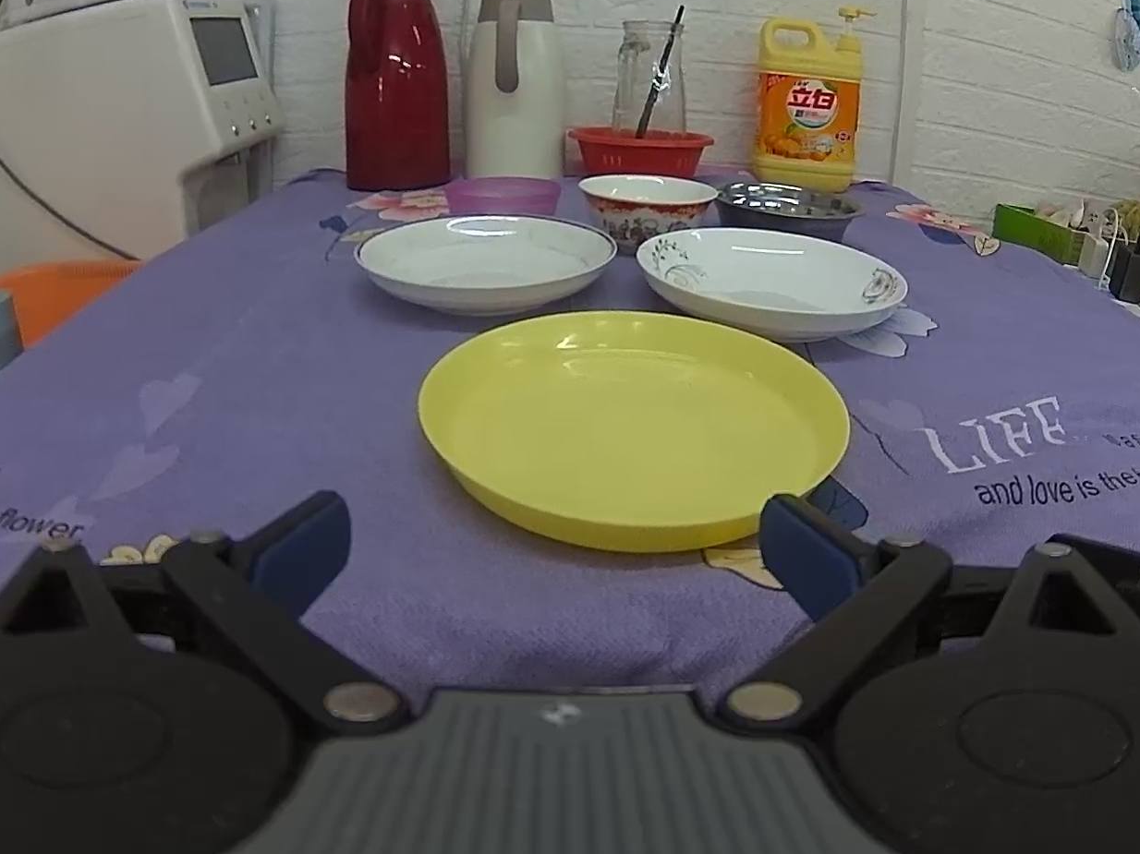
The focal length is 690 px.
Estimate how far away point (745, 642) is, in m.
0.18
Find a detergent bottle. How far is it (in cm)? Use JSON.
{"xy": [809, 80], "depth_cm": 82.4}
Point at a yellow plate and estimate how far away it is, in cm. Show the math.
Location: (603, 430)
Edge pixels: (421, 422), (847, 442)
Span in pixels = sqrt((847 - 421)**2 + (442 - 422)**2) = 426 px
Real span ~ 17.0 cm
Distance from the camera = focal length * real span / span in pixels = 690 * 17.0 / 426 = 27.5 cm
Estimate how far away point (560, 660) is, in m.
0.18
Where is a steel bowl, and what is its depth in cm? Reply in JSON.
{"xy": [814, 222], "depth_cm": 51.1}
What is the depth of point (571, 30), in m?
0.90
